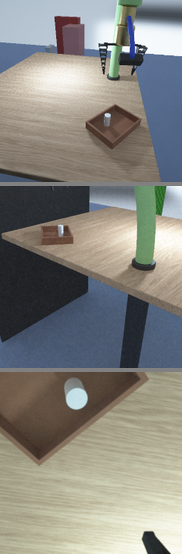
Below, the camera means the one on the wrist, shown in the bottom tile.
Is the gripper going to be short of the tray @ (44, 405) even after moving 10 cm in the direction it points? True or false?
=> True.
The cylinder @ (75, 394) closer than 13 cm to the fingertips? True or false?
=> False.
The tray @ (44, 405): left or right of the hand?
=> Confirmed: left.
